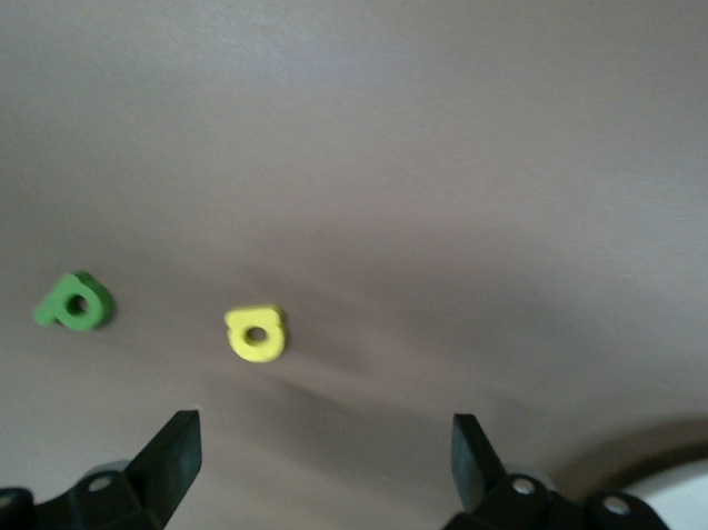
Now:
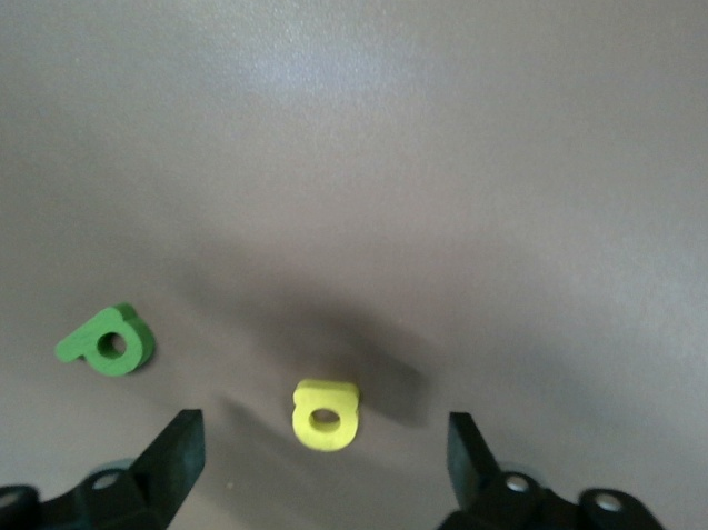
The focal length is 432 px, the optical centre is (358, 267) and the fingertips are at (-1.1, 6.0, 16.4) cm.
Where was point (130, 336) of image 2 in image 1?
[91, 296]
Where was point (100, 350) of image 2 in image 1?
[68, 311]
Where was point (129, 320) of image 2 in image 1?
[87, 284]
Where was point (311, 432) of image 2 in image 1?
[247, 347]
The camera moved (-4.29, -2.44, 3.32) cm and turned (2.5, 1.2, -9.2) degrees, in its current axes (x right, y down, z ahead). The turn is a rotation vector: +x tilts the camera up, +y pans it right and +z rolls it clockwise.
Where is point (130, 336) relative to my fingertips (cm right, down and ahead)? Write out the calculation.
Match in image 1: (91, 296)
Lens distortion: small
Without the rotation = (91, 296) rotated by (-2.5, -1.2, 9.2) degrees = (75, 271)
Parallax in y = 271 - 336 = -65 px
Pixels from centre = 271 - 267 = 4 px
Depth = (focal length * move down - pixels from centre * move ahead) / parallax = (432 * (-2.44) - 4 * 3.32) / (-65) = (-1054.08 - 13.28) / (-65) = -1067.36 / (-65) = 16.4 cm
Right of the camera = (x - centre x) * depth / focal length = (130 - 358) * 16.4 / 432 = -8.7 cm
Down from the camera = (y - centre y) * depth / focal length = (336 - 267) * 16.4 / 432 = 2.6 cm
From the fingertips = (right, down, depth) - fingertips = (-8.7, 2.6, 16.4) - (-1.1, 6.0, 16.4) = (-7.6, -3.4, 0.0) cm
Between the fingers? no
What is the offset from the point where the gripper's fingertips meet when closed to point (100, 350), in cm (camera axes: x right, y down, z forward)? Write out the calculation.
Match in image 1: (68, 311)
Lens distortion: small
Without the rotation = (68, 311) rotated by (-2.5, -1.2, 9.2) degrees = (49, 282)
Parallax in y = 282 - 350 = -68 px
Pixels from centre = 282 - 267 = 15 px
Depth = (focal length * move down - pixels from centre * move ahead) / parallax = (432 * (-2.44) - 15 * 3.32) / (-68) = (-1054.08 - 49.8) / (-68) = -1103.88 / (-68) = 16.2 cm
Right of the camera ~ -9.8 cm
Down from the camera ~ 3.2 cm
From the fingertips = (right, down, depth) - fingertips = (-9.8, 3.2, 16.2) - (-1.1, 6.0, 16.4) = (-8.7, -2.8, -0.2) cm
Between the fingers? no
